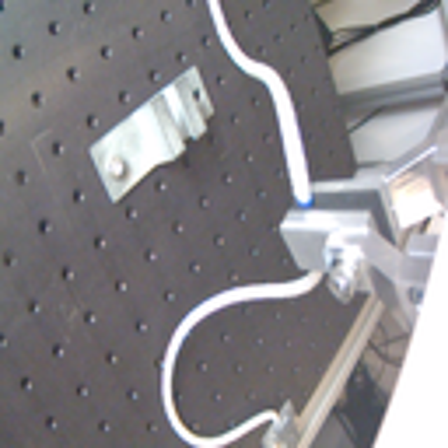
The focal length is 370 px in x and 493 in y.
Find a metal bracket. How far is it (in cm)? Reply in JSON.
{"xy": [155, 134], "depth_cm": 22.0}
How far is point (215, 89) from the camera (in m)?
0.268
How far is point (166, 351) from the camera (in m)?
0.247
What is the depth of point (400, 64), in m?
0.934
